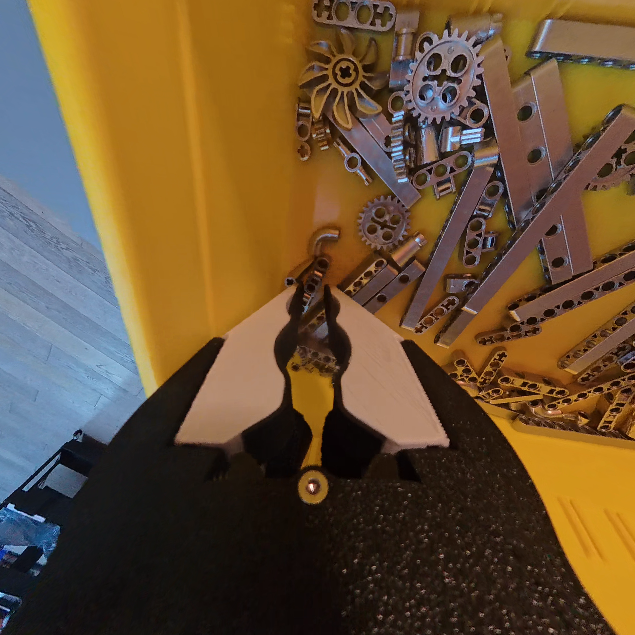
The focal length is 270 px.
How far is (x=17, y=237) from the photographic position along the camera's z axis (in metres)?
1.017

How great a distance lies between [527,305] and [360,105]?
0.119 m

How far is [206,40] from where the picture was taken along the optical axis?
0.061m

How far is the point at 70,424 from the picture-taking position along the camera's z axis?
1699 millimetres

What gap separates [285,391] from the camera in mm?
77

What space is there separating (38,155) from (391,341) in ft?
0.712

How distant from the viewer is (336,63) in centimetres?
10.0

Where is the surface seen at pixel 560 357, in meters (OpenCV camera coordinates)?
(0.139, 0.023, 0.154)

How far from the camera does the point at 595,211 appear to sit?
0.115m

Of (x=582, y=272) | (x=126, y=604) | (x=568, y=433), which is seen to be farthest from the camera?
(x=568, y=433)

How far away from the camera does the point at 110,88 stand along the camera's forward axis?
45 millimetres

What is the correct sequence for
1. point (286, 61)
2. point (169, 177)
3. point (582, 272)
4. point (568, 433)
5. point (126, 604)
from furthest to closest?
point (568, 433)
point (582, 272)
point (286, 61)
point (169, 177)
point (126, 604)

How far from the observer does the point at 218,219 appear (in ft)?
0.268

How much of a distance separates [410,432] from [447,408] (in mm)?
14

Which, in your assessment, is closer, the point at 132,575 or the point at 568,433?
the point at 132,575

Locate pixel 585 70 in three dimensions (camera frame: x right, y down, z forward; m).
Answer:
(0.096, -0.088, 0.095)

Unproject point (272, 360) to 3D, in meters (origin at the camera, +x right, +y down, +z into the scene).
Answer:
(-0.014, 0.014, 0.087)

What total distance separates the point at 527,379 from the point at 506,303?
0.053m

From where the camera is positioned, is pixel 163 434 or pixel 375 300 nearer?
pixel 163 434

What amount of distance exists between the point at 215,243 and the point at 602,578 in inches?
8.57

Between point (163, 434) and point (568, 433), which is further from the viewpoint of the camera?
point (568, 433)

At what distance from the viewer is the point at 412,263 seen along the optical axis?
135 mm

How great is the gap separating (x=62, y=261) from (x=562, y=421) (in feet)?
4.802
